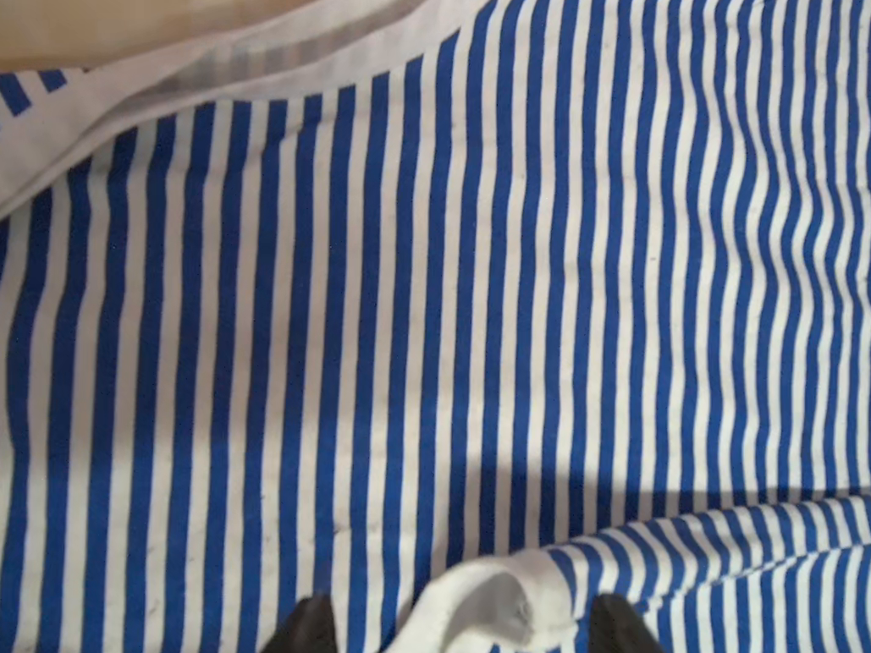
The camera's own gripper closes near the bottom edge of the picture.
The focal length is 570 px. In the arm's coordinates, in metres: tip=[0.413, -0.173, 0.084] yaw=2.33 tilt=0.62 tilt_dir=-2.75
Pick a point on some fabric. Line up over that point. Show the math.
Fabric: at (705, 252)
Where the gripper would land: (393, 521)
Gap right in the picture: about 0.104 m
Gap up in the picture: about 0.076 m
Picture right, in the arm's axes = (cos(yaw), sin(yaw)) = (cos(2.33), sin(2.33)) = (-0.688, 0.725)
Picture up, in the arm's axes = (-sin(yaw), cos(yaw)) = (-0.725, -0.688)
Move = gap right * picture right + gap up * picture up = 0.104 * (-0.688, 0.725) + 0.076 * (-0.725, -0.688) = (-0.127, 0.023) m
Goal = tip + move = (0.413, -0.173) + (-0.127, 0.023) = (0.286, -0.150) m
Distance to move = sqrt((-0.127)^2 + 0.023^2) = 0.129 m
Lined up to begin with (within 0.02 m)? 0.129 >= 0.02, so no
